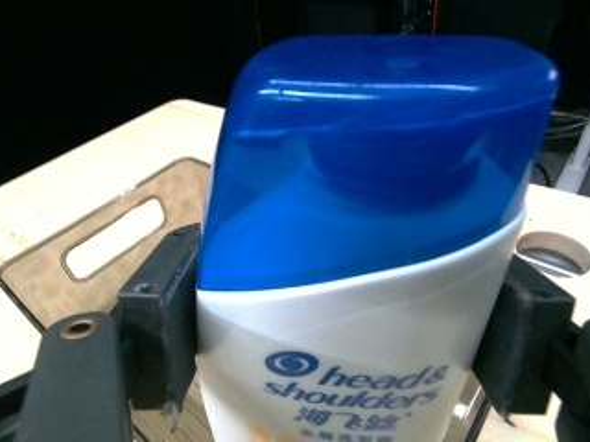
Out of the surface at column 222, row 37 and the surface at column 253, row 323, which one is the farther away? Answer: the surface at column 222, row 37
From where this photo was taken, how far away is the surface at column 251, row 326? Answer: about 7.1 centimetres
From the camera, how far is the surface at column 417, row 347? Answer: about 7.0 centimetres
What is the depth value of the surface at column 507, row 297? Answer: about 7.5 centimetres
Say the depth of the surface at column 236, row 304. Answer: about 7.0 centimetres
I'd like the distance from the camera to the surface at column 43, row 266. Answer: about 25.6 centimetres
